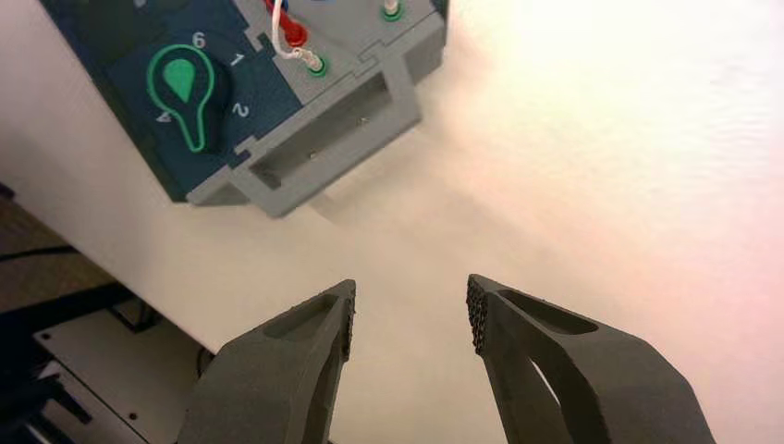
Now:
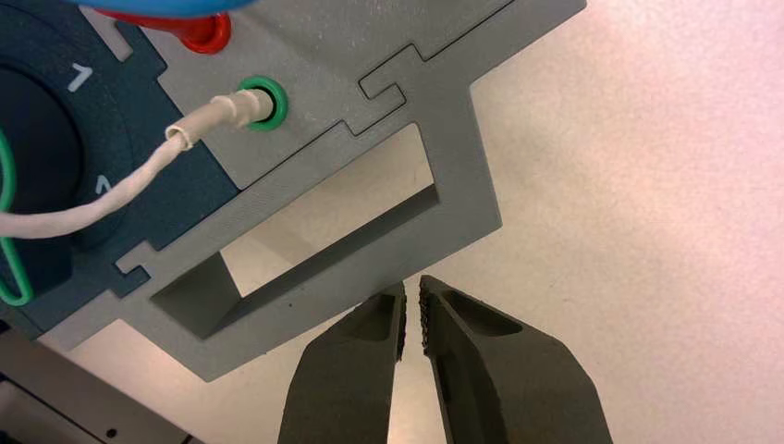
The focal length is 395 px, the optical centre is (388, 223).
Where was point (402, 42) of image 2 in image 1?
[375, 40]
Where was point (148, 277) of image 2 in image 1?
[249, 155]
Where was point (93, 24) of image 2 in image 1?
[248, 37]
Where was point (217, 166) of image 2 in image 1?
[293, 95]
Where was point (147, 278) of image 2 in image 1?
[249, 156]
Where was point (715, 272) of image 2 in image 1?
[572, 196]
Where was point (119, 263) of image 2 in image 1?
[236, 149]
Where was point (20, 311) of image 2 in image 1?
[175, 182]
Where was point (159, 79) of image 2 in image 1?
[273, 58]
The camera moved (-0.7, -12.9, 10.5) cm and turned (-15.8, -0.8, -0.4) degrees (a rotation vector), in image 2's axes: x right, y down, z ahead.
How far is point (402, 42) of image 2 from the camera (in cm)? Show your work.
In image 1: (375, 40)
Lens distortion: small
Corrected for the turn = (375, 40) rotated by (15.8, 0.8, 0.4) degrees = (381, -116)
Disparity in y = -116 - 42 = -158 px
Pixels from centre = -116 - 223 = -339 px
Depth = (focal length * move down - pixels from centre * move ahead) / disparity = (395 * (-12.9) - (-339) * 10.5) / (-158) = (-5095.5 - (-3559.5)) / (-158) = -1536 / (-158) = 9.7 cm
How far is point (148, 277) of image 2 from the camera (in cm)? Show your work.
In image 1: (249, 155)
Lens distortion: small
Corrected for the turn = (249, 155) rotated by (15.8, 0.8, 0.4) degrees = (244, 34)
Disparity in y = 34 - 277 = -243 px
Pixels from centre = 34 - 223 = -189 px
Depth = (focal length * move down - pixels from centre * move ahead) / disparity = (395 * (-12.9) - (-189) * 10.5) / (-243) = (-5095.5 - (-1984.5)) / (-243) = -3111 / (-243) = 12.8 cm
